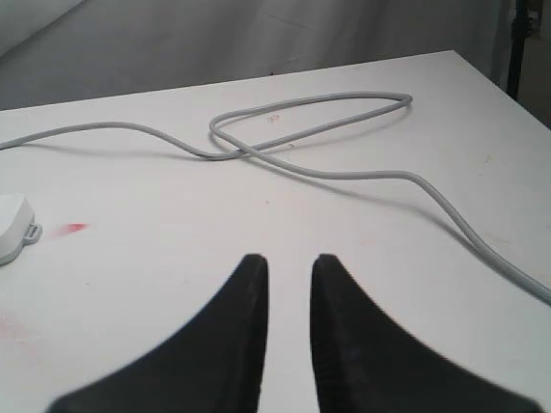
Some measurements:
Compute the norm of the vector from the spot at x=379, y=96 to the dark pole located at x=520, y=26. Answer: I get 0.530 m.
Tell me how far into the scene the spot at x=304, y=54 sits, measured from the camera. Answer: I'd say 0.941 m.
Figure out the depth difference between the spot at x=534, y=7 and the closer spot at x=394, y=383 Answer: About 2.514 m.
